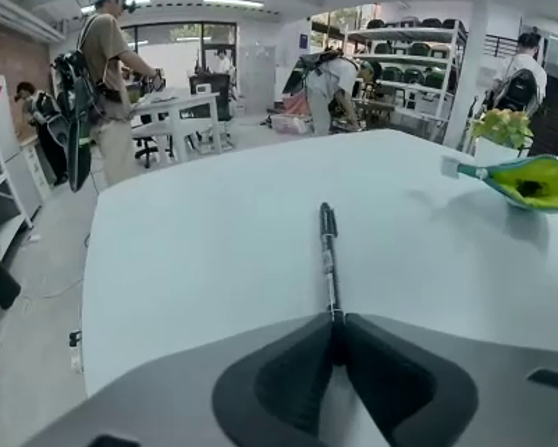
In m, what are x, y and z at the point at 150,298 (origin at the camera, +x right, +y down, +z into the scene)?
(-0.084, 0.048, 0.129)

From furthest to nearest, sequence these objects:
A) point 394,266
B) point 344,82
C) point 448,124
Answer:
1. point 448,124
2. point 344,82
3. point 394,266

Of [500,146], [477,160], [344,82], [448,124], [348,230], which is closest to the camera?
[348,230]

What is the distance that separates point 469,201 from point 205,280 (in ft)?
1.039

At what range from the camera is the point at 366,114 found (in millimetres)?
2866

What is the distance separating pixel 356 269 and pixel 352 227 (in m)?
0.049

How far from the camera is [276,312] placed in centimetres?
11.7

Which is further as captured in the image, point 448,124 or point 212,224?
point 448,124

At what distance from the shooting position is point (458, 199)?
210 millimetres

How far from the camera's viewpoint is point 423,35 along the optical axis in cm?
184.9

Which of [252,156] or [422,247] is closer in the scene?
[422,247]

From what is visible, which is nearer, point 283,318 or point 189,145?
point 283,318

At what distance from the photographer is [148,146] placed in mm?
2551

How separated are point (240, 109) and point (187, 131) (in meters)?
4.426

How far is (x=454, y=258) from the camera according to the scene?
0.134 metres

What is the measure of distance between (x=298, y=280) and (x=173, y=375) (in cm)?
9.0

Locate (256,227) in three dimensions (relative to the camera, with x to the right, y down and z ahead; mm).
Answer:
(-19, 4, 184)

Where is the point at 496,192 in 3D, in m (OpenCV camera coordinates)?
(0.343, -0.048, 0.221)

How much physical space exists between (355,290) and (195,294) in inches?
3.98

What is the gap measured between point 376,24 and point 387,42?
374mm

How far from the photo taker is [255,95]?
17.107 ft

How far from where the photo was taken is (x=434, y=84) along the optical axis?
1.972 meters

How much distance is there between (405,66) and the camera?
93.88 inches
